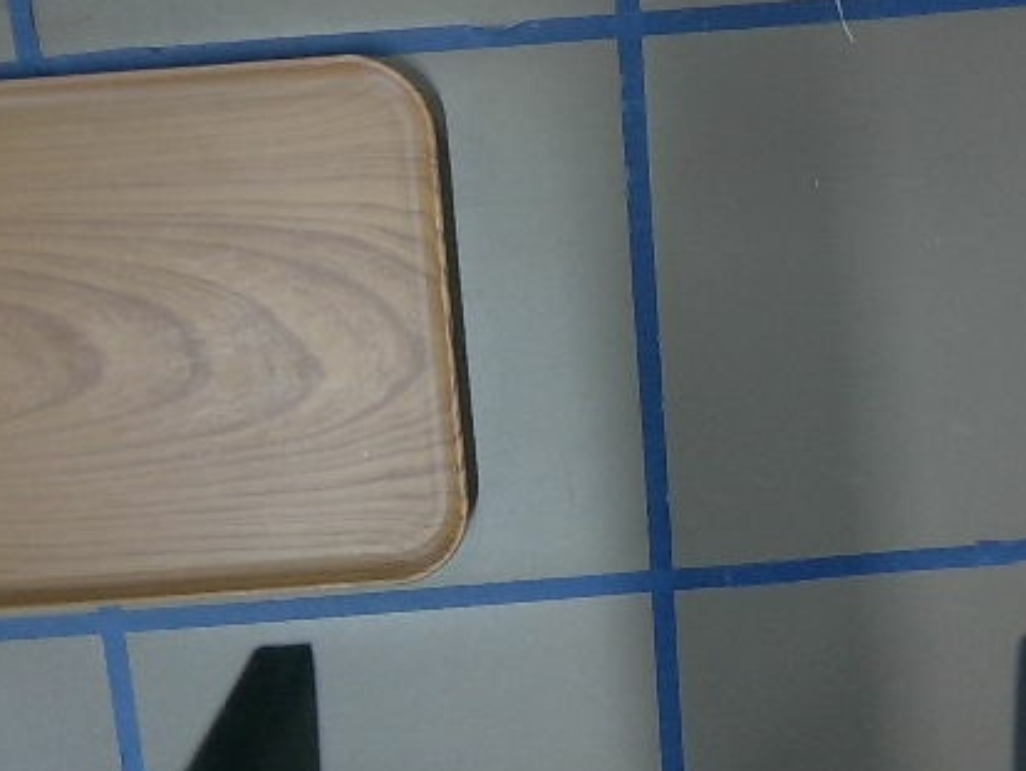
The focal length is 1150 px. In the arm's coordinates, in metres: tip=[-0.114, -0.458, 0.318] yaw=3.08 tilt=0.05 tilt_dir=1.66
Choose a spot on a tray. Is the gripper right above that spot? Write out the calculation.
Tray: at (112, 340)
Going straight down, the gripper lands at: (593, 274)
Error right in the picture ~ -0.203 m
Error up in the picture ~ -0.028 m
Picture right, in the arm's axes = (cos(yaw), sin(yaw)) = (cos(3.08), sin(3.08)) = (-0.998, 0.062)
Picture up, in the arm's axes = (-sin(yaw), cos(yaw)) = (-0.062, -0.998)
Move = error right * picture right + error up * picture up = -0.203 * (-0.998, 0.062) + (-0.028) * (-0.062, -0.998) = (0.204, 0.015) m
New position = tip + move = (-0.114, -0.458) + (0.204, 0.015) = (0.090, -0.443) m
Length of the move = sqrt(0.204**2 + 0.015**2) = 0.205 m
Lined up (within 0.02 m)? 0.205 >= 0.02, so no
